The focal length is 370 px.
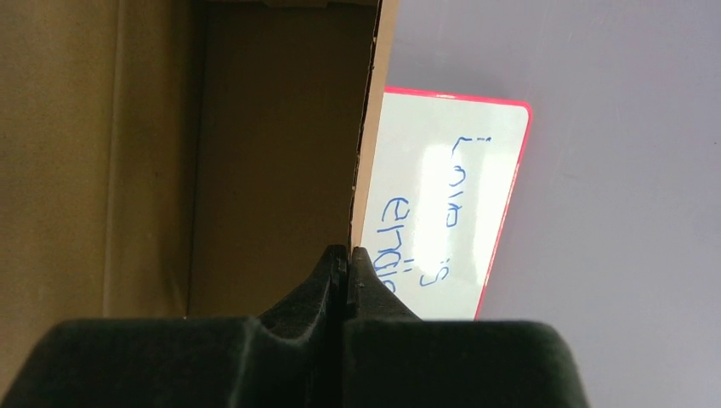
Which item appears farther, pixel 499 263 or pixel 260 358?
pixel 499 263

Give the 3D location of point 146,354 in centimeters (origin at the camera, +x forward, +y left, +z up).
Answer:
(3.1, 1.9, -1.3)

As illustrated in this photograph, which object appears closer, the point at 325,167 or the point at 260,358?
the point at 260,358

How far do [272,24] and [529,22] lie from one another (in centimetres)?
41.7

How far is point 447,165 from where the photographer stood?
1.415 feet

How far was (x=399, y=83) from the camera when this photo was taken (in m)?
0.52

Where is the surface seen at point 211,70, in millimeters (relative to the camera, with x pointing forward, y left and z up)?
(167, 69, 62)

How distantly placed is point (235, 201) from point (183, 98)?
1.98 inches

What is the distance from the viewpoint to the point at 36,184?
10.5 cm

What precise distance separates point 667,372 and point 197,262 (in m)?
0.70

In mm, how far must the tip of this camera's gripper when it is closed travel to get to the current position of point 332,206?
24

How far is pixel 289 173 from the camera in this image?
165 millimetres

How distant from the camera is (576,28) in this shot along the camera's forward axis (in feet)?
1.47

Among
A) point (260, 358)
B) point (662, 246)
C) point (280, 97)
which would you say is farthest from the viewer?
point (662, 246)

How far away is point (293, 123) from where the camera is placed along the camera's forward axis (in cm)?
16.1

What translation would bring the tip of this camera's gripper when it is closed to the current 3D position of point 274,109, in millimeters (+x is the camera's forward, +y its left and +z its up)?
(13, 34, 62)

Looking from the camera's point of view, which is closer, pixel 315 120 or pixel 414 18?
pixel 315 120

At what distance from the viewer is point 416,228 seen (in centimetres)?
44.3

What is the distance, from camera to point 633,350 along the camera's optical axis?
22.34 inches

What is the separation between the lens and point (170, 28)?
0.481ft

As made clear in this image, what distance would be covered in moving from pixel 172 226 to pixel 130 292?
0.03 meters

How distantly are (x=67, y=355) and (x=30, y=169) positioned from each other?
0.10m

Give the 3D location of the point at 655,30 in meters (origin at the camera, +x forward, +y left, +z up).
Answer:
(0.431, -0.346, 0.208)

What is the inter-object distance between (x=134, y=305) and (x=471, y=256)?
1.445 feet

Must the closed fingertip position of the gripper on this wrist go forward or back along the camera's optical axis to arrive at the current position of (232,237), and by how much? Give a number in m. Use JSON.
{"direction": "forward", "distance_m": 0.028}

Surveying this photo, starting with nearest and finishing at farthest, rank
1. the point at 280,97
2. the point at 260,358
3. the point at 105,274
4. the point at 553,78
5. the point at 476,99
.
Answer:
the point at 260,358 < the point at 105,274 < the point at 280,97 < the point at 476,99 < the point at 553,78

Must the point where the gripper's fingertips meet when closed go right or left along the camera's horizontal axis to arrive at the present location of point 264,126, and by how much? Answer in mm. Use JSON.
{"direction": "left", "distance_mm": 39}
